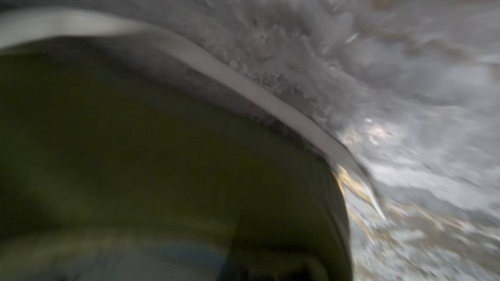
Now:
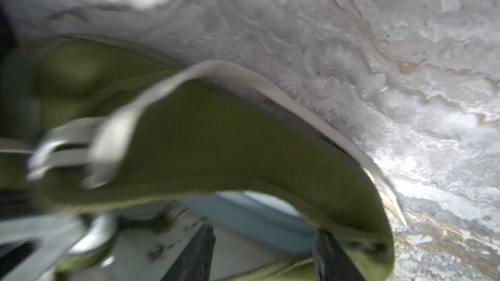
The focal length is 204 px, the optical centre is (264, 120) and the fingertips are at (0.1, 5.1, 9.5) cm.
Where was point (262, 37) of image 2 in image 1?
out of view
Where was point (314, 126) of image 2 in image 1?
[258, 104]
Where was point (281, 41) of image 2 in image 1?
out of view
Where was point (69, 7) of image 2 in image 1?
out of view
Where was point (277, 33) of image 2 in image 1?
out of view
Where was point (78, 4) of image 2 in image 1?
out of view
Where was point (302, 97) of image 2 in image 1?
[237, 62]
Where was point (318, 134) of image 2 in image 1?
[264, 115]
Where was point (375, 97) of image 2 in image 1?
[340, 52]
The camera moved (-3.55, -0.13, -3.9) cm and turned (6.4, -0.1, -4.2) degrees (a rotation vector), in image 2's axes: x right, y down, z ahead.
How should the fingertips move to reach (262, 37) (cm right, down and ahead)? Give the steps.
Match in image 1: out of view, so can't triangulate
Depth ~ 12.9 cm
Right of the camera ~ -0.2 cm
Down from the camera ~ -4.9 cm
From the fingertips = (right, down, depth) - fingertips = (-0.2, -4.9, 12.9) - (0.1, 5.1, 9.5) = (-0.3, -10.0, 3.4) cm
Between the fingers? no
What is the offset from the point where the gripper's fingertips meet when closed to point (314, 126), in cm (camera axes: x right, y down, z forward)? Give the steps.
Match in image 1: (258, 104)
Lens distortion: small
With the camera's turn undone = (258, 104) rotated by (-6.4, 0.1, 4.2) degrees = (259, 126)
Parallax in x = 259 - 314 = -55 px
Pixels from centre = 259 - 264 = -5 px
Depth = (focal length * move right - pixels from centre * move ahead) / parallax = (204 * (-3.55) - (-5) * (-3.9)) / (-55) = (-724.2 - 19.5) / (-55) = -743.7 / (-55) = 13.5 cm
Right of the camera = (x - centre x) * depth / focal length = (314 - 264) * 13.5 / 204 = 3.3 cm
Down from the camera = (y - centre y) * depth / focal length = (126 - 120) * 13.5 / 204 = 0.4 cm
From the fingertips = (right, down, depth) - fingertips = (3.3, 0.4, 13.5) - (0.1, 5.1, 9.5) = (3.2, -4.7, 4.0) cm
Between the fingers? no
